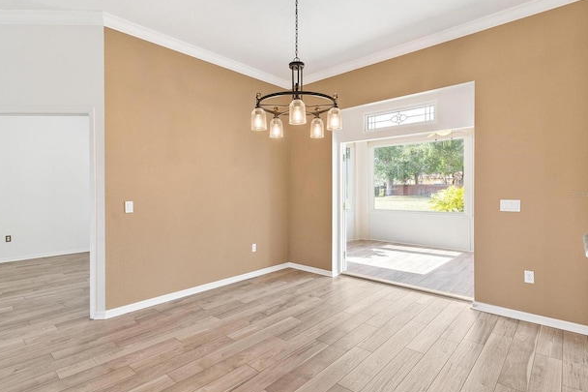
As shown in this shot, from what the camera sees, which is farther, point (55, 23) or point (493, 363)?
point (55, 23)

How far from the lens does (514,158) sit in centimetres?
313

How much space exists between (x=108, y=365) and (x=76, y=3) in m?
3.37

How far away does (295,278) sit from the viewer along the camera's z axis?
183 inches

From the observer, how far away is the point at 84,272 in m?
5.09

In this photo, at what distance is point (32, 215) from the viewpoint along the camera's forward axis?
604 cm

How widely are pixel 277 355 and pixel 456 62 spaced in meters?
3.67

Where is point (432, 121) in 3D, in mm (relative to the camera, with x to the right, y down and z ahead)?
(1760, -945, 3783)

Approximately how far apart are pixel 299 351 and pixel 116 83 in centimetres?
333

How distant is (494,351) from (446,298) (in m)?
1.24

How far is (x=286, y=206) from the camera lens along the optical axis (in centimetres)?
527

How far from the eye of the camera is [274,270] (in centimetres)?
502

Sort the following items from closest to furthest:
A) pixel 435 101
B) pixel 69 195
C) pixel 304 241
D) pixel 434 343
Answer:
pixel 434 343 < pixel 435 101 < pixel 304 241 < pixel 69 195

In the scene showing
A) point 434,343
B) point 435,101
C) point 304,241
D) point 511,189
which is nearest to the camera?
point 434,343

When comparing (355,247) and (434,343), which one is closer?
(434,343)

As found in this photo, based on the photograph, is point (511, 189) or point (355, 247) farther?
point (355, 247)

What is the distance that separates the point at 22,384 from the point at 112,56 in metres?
3.07

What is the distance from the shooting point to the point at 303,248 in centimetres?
511

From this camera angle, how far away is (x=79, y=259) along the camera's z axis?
5.93m

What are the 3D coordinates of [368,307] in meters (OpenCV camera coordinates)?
(0.87, 1.29, 3.48)

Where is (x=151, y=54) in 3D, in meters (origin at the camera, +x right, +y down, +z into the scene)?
(-1.69, -1.67, 3.55)

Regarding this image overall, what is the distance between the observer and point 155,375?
2265mm

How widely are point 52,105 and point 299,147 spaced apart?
129 inches
